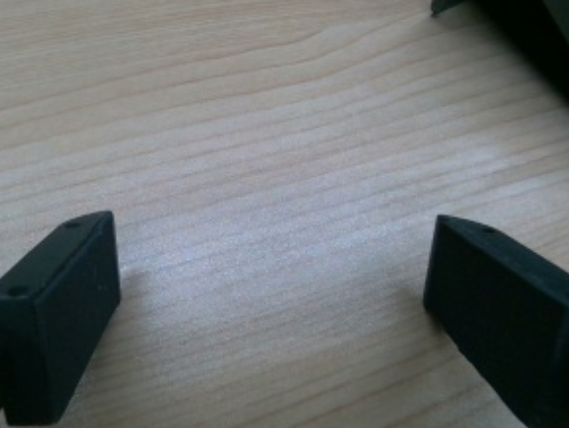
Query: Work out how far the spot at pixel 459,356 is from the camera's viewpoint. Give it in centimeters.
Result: 10.7 centimeters.
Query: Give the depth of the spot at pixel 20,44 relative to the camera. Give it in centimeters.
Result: 13.6 centimeters.
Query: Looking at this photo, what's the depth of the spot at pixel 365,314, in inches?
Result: 4.3 inches.
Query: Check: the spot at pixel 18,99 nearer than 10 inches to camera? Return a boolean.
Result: True
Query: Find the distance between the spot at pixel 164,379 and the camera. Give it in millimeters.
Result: 95 millimeters.
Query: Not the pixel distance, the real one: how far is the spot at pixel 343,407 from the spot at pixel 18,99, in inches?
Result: 5.0 inches.
